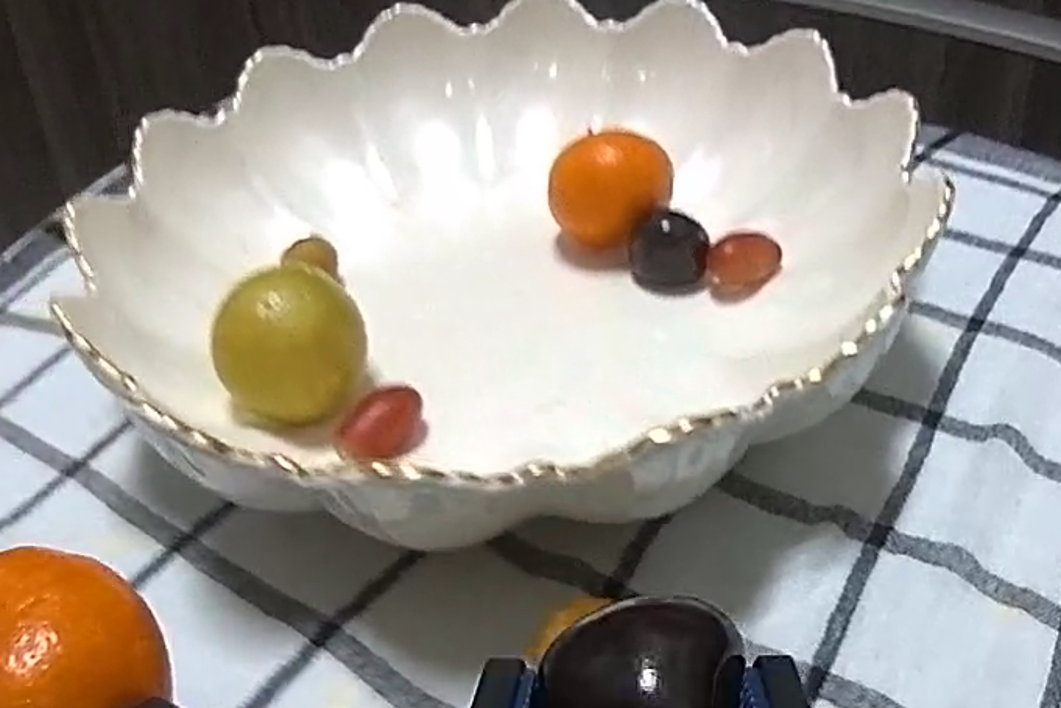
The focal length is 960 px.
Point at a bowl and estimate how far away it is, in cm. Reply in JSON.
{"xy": [828, 133], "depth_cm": 33.6}
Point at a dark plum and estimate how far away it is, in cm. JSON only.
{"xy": [641, 702], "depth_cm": 10.7}
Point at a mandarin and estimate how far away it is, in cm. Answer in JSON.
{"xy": [41, 663], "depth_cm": 11.4}
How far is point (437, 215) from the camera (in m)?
0.377
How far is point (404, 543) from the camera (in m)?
0.226
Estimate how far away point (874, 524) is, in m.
0.264
